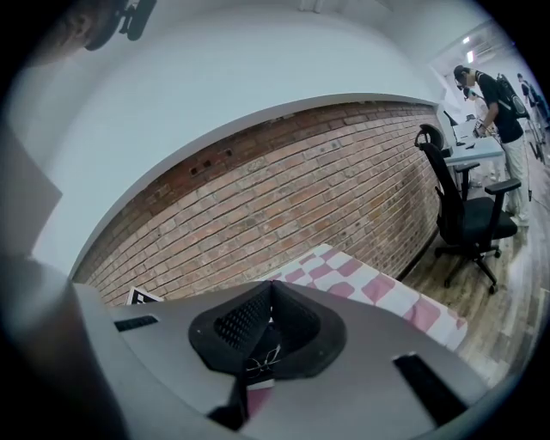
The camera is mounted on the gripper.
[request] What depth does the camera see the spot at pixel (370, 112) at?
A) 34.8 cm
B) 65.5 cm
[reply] B
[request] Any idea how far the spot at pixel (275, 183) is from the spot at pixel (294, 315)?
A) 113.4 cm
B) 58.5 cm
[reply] B
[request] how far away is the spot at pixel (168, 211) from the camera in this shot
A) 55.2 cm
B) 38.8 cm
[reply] A
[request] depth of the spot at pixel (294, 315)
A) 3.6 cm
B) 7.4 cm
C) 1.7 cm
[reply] B
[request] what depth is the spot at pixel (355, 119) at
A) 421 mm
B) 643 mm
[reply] B
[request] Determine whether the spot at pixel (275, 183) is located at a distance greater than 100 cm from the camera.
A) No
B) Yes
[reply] A
